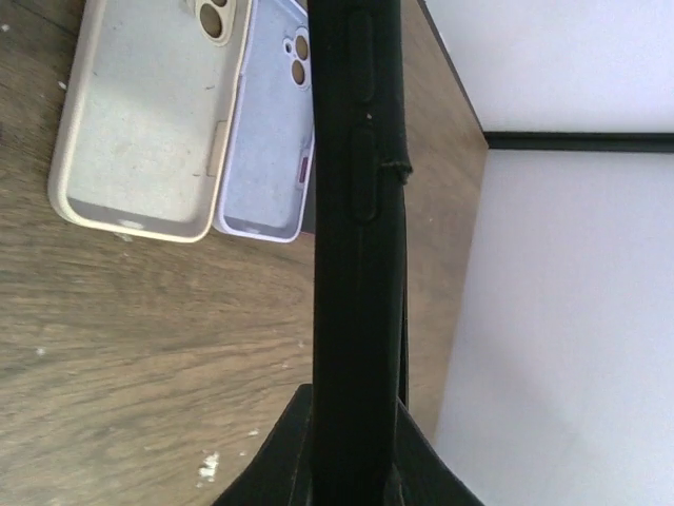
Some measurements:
**Question:** What's the difference between how far the cream case seen at (138, 127) is and how far the black case seen at (358, 242) is from the camera? Use a full sentence.
**Answer:** Along the optical axis, the cream case seen at (138, 127) is offset behind the black case seen at (358, 242) by 13.6 cm.

**Question:** Distance of the surface at (303, 297) from the lens? Use a full sentence.
**Answer:** The camera depth at the surface at (303, 297) is 33.5 cm.

**Question:** Compute the norm of the vector from the black case seen at (358, 242) to the surface at (603, 409). Use a full sentence.
**Answer:** The distance of the black case seen at (358, 242) from the surface at (603, 409) is about 85.7 cm.

**Question:** am i right that the surface at (603, 409) is further from camera than the surface at (46, 446)
Write 1 for yes and 0 for no.
**Answer:** 1

**Question:** How far does the surface at (63, 170) sit from the cream case seen at (138, 127)? Use a full sentence.
**Answer:** The segment joining the cream case seen at (138, 127) and the surface at (63, 170) has a length of 4.2 cm.

**Question:** quick q: the surface at (63, 170) under 25 cm from the cam? Write 1 for yes and 0 for no.
**Answer:** 1

